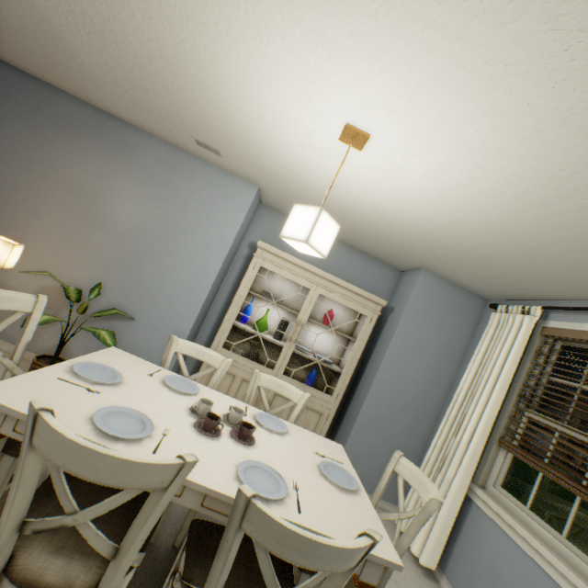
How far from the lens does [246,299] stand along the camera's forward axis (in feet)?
11.2

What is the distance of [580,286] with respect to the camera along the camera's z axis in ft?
6.85

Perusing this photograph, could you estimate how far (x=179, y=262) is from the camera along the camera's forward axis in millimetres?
2953

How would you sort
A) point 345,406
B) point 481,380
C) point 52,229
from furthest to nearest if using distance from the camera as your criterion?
point 345,406, point 52,229, point 481,380

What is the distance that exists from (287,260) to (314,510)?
2.23 metres

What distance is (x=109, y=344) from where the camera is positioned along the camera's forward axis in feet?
7.64

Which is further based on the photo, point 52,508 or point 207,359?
point 207,359

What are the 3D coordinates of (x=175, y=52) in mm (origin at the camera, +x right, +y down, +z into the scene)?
(-648, -1323, 1613)

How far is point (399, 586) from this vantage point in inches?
83.9

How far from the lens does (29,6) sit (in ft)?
5.92

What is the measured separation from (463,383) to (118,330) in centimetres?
337

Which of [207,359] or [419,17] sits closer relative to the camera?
[419,17]

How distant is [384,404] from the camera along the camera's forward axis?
10.2 ft

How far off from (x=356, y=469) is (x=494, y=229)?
2.63m

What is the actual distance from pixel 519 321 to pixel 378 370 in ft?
4.36

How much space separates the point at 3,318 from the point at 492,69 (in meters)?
4.01

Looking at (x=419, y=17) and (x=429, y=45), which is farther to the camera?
(x=429, y=45)

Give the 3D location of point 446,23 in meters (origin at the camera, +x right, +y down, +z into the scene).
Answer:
(0.48, -0.84, 0.92)

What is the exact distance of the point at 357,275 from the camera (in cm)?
365

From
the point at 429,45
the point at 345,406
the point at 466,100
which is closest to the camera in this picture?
the point at 429,45

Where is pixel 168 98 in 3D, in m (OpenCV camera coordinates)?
(-0.91, -1.41, 2.13)

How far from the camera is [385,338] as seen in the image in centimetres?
329

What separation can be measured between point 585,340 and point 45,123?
199 inches
